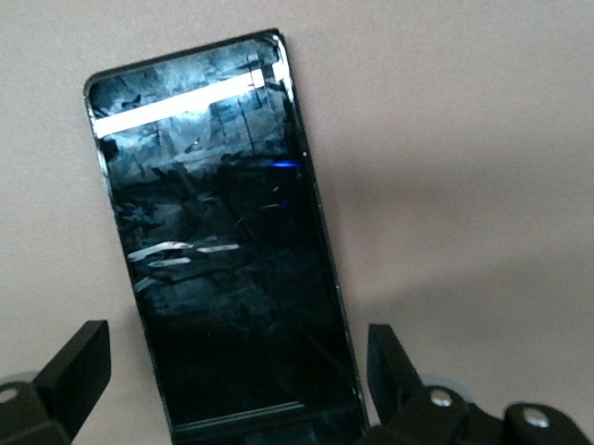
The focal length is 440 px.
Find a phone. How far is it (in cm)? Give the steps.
Location: (198, 128)
Endpoints: (131, 277), (325, 233)
Size in pixels = sqrt((325 - 131)^2 + (277 - 233)^2) = 199 px
True size: about 6.8 cm
Depth = focal length * true size / size in pixels = 440 * 6.8 / 199 = 15.0 cm
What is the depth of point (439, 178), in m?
0.159
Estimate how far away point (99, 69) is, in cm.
15.9
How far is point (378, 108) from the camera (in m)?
0.157
